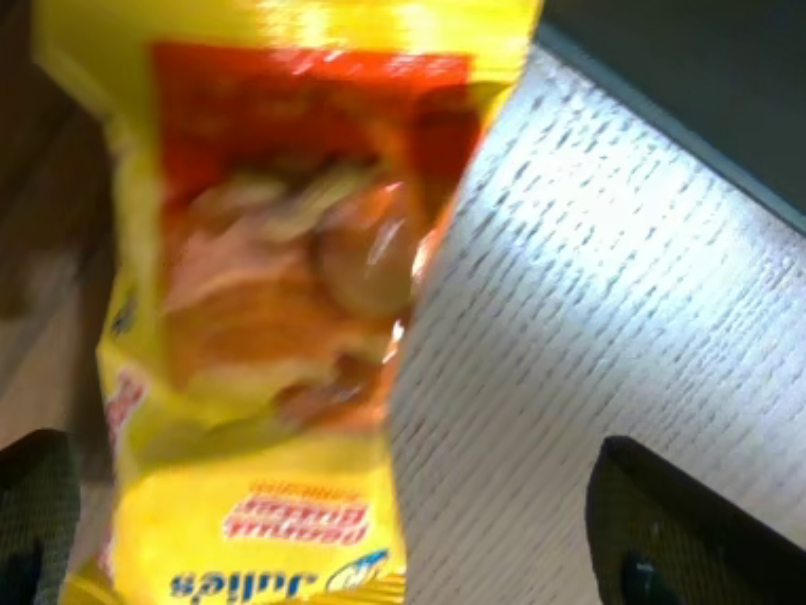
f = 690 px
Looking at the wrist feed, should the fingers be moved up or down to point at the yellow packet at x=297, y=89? It's up.
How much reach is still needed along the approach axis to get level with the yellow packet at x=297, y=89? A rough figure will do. 16 millimetres or so.
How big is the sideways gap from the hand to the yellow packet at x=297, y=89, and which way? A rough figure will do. 3 millimetres to the left, approximately.
